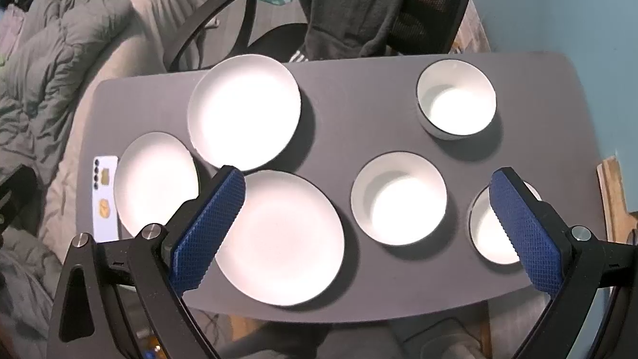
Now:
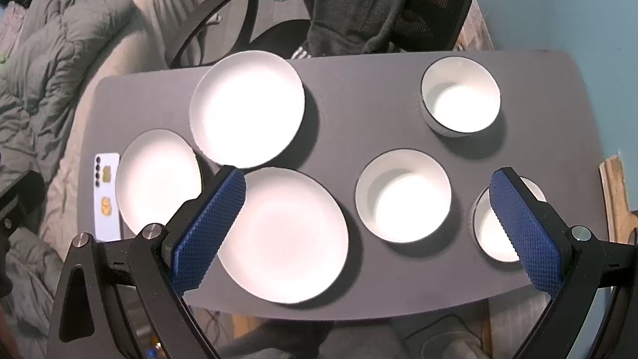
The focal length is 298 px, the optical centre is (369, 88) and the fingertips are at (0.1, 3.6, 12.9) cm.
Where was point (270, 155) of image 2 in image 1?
[267, 158]
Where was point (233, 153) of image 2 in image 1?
[229, 155]
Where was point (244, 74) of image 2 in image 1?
[242, 77]
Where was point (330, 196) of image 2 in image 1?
[326, 198]
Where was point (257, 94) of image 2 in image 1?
[254, 97]
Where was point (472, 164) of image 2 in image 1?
[467, 166]
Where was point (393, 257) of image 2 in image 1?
[389, 260]
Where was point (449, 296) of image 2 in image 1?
[447, 298]
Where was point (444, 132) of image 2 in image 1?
[440, 135]
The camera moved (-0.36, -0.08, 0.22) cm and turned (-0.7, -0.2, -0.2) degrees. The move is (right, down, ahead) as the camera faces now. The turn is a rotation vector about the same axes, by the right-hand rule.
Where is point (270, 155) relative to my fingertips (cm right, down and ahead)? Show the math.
In image 1: (267, 158)
Lens distortion: small
Without the rotation = (267, 158) rotated by (0.7, 0.2, 0.2) degrees = (268, 154)
Parallax in x = 268 - 270 = -2 px, too small to triangulate
Depth by eye ~ 27.4 cm
Right of the camera ~ -9.6 cm
Down from the camera ~ 6.5 cm
Offset = (right, down, depth) - fingertips = (-9.6, 6.5, 27.4) - (0.1, 3.6, 12.9) = (-9.7, 2.9, 14.5) cm
Would closing now pinch that exact spot? no
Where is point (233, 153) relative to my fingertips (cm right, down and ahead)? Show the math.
In image 1: (229, 155)
Lens distortion: too large to triangulate
Depth by eye ~ 28.2 cm
Right of the camera ~ -14.2 cm
Down from the camera ~ 6.7 cm
Offset = (right, down, depth) - fingertips = (-14.2, 6.7, 28.2) - (0.1, 3.6, 12.9) = (-14.3, 3.1, 15.3) cm
Would closing now pinch that exact spot? no
